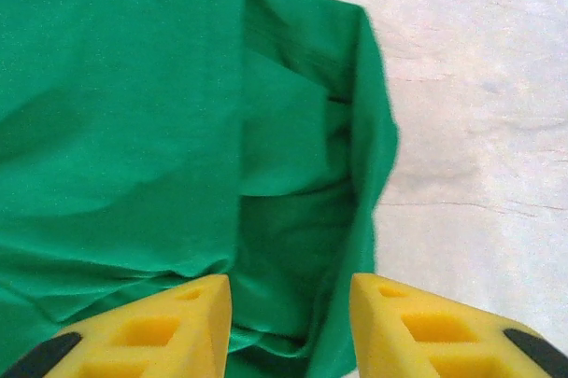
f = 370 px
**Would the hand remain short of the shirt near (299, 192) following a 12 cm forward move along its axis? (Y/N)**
N

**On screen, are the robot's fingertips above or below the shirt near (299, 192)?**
below

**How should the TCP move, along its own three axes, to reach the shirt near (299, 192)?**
0.6 cm right; 2.5 cm down; 8.8 cm forward

